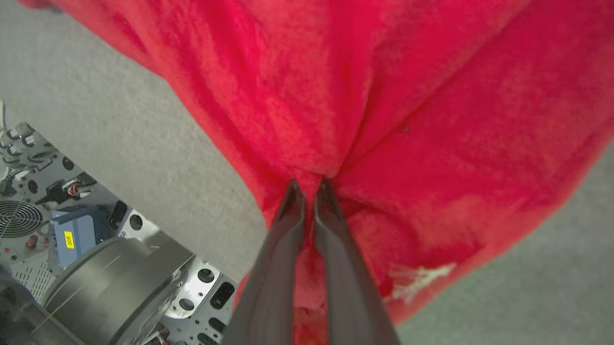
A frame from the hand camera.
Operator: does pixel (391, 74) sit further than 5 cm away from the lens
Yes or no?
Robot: yes
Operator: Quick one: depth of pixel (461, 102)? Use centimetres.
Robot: It's roughly 8.2 cm from the lens.
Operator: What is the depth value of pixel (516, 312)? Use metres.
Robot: It's roughly 0.102 m from the lens.
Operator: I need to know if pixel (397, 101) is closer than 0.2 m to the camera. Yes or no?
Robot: yes
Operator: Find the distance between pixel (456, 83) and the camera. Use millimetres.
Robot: Pixel (456, 83) sits about 82 mm away.
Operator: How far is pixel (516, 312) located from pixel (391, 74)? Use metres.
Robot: They're about 0.122 m apart.
